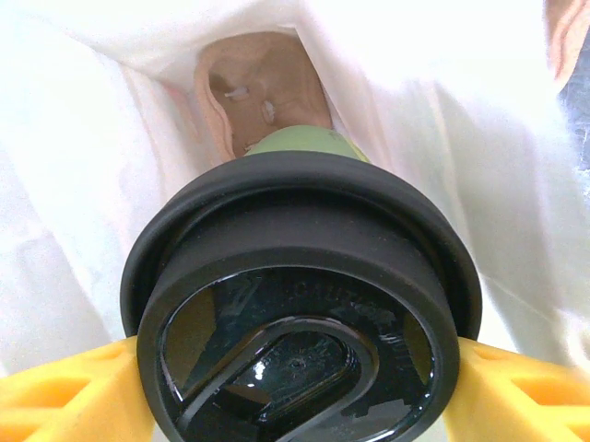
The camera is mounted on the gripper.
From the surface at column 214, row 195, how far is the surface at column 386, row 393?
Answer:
6.0 cm
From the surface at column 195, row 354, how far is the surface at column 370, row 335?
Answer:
3.9 cm
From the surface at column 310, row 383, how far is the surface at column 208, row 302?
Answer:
3.2 cm
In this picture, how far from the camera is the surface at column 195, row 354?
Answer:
8.0 cm
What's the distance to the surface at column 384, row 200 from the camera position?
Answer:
7.5 cm
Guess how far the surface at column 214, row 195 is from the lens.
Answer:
7.5 cm
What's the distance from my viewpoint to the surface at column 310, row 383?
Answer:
8.5 cm
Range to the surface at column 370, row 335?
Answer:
7.7 cm
